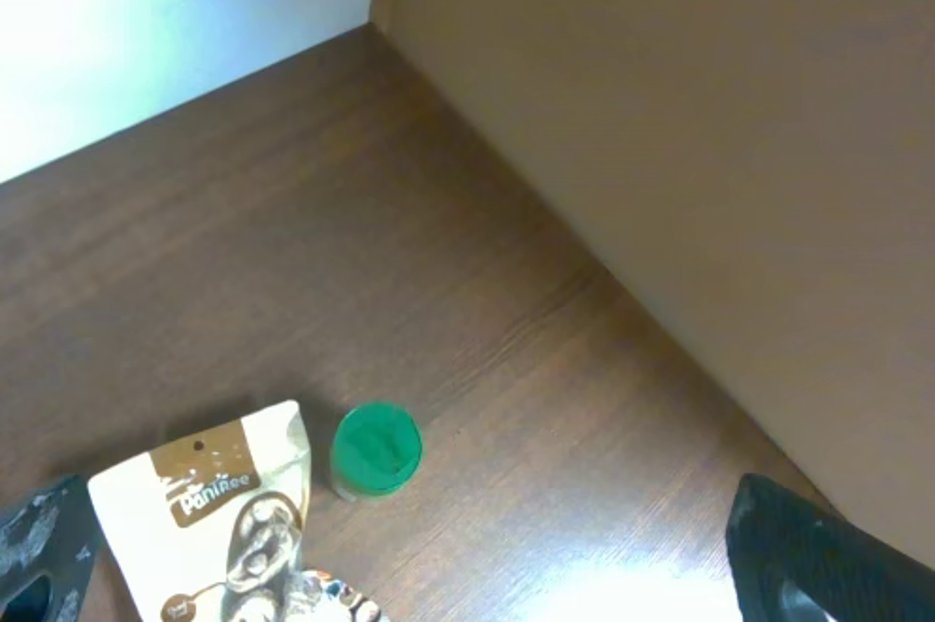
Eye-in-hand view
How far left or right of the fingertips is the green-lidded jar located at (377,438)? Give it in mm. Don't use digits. Left: thirty-one millimetres.
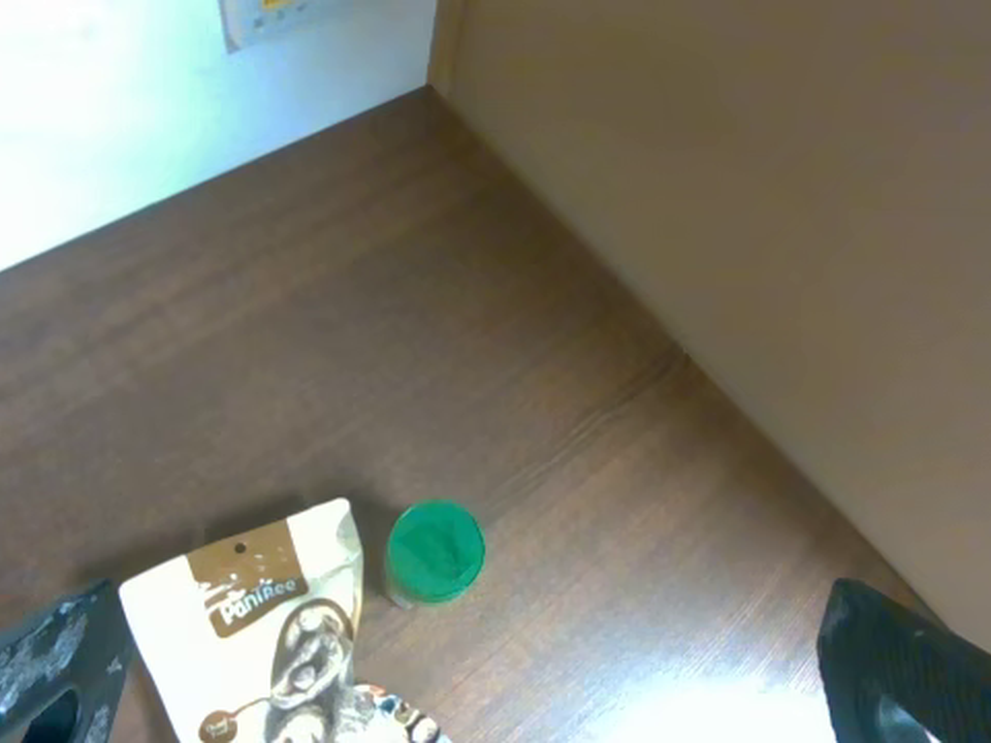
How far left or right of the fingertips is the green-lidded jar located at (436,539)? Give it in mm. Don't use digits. Left: thirty-one millimetres.
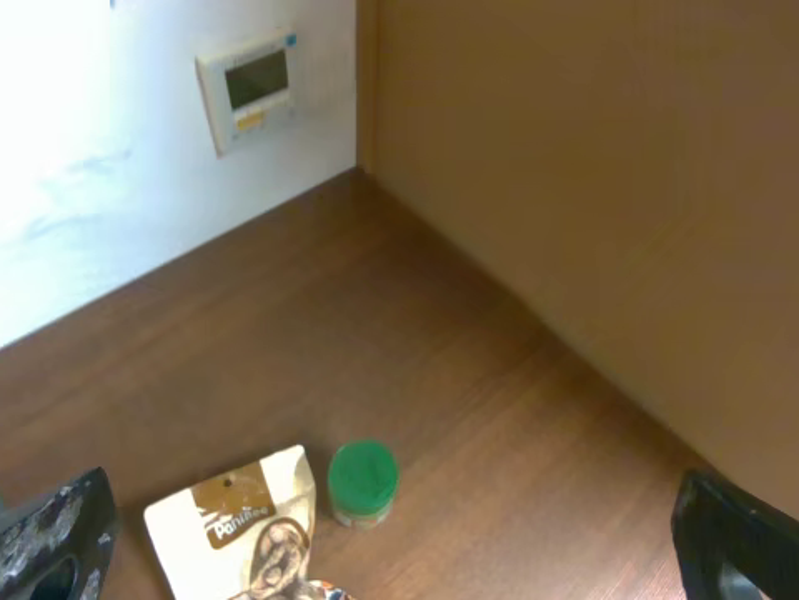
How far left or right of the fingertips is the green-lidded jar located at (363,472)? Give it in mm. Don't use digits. Left: thirty-five millimetres.
